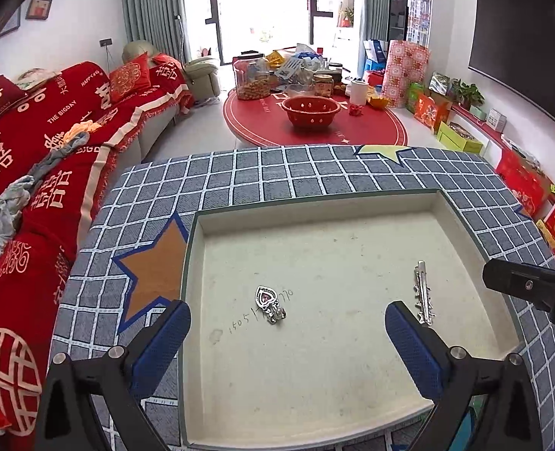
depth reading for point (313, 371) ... 6.0 inches.
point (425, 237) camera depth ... 9.2 inches.
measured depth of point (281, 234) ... 9.7 inches.
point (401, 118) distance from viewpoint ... 73.7 inches.
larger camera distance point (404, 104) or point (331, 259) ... Point (404, 104).
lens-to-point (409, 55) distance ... 63.7 inches.
